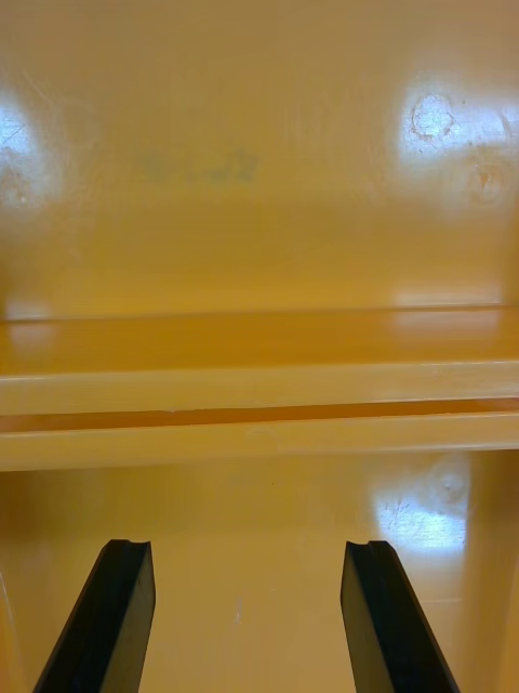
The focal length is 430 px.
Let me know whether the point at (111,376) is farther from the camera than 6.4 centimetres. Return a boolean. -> True
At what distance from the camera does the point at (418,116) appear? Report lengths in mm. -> 181 millimetres from the camera.
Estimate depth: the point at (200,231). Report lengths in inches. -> Around 7.6 inches.
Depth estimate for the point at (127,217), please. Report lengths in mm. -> Its depth is about 190 millimetres.
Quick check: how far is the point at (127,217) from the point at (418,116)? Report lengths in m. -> Around 0.134 metres, point to point.
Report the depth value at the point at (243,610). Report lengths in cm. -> About 25.6 centimetres.
